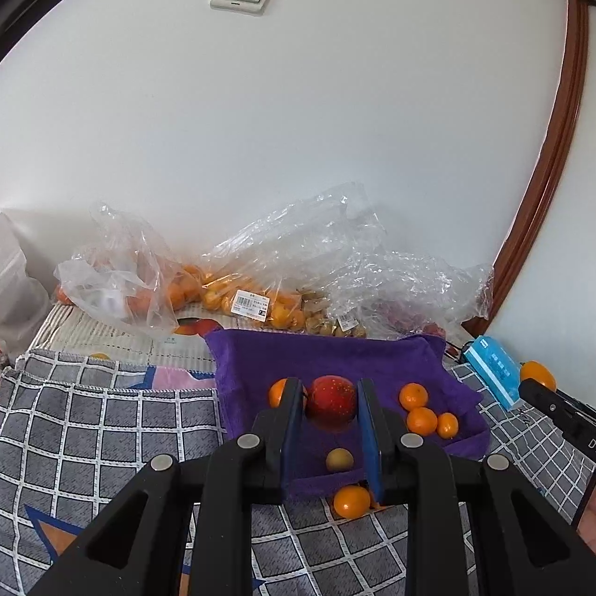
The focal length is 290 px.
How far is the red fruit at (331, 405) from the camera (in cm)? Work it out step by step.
Real size ≈ 2.3 cm
Edges: (327, 431), (337, 376)
Size in pixels = √((337 - 327)² + (431 - 376)²) = 56 px
Distance = focal length · real size / size in pixels = 290 · 2.3 / 56 = 11.9 cm
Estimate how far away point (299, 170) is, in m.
0.429
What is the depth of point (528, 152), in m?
0.538
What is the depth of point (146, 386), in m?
0.258
